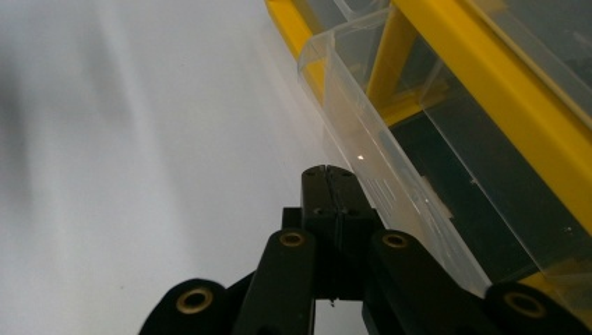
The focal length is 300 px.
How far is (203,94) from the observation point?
0.228 metres

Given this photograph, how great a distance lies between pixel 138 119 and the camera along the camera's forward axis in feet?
0.723

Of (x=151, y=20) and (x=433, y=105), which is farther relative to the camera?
(x=151, y=20)

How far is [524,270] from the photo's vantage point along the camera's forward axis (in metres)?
0.161

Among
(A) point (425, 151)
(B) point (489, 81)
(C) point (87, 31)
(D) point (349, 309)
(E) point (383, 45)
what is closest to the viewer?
(B) point (489, 81)

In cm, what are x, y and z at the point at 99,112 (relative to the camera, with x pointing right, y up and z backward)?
(-14.5, 4.1, -22.4)

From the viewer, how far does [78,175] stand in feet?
0.667

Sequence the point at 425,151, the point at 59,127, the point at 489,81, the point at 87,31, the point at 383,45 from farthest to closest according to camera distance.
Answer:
the point at 87,31 > the point at 59,127 > the point at 425,151 > the point at 383,45 > the point at 489,81

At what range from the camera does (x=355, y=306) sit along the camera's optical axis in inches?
6.59

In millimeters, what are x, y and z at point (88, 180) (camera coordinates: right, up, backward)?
(-138, -9, -202)

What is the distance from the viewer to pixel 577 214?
7.1 centimetres

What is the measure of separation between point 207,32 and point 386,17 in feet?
0.608

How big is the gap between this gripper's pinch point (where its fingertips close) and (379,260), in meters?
0.049

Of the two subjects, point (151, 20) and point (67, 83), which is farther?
point (151, 20)

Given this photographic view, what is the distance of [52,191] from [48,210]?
1.2cm

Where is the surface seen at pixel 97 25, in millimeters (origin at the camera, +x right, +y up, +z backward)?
(-171, 122, -259)

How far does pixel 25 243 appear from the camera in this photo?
18.5 cm

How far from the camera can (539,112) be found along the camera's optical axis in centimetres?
7.5

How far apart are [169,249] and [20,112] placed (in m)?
0.164

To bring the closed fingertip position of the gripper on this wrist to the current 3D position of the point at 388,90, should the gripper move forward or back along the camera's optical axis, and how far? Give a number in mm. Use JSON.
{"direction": "forward", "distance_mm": 47}

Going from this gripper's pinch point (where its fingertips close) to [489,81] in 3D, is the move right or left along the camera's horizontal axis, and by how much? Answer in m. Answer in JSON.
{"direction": "right", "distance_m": 0.044}

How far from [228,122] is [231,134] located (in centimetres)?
1.1

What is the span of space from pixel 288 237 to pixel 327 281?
1.7 cm

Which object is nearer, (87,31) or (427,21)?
(427,21)

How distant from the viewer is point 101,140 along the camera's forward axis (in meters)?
0.214

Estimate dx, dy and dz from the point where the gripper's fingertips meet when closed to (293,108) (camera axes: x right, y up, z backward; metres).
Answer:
(-0.010, 0.050, -0.109)

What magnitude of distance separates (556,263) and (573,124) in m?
0.113
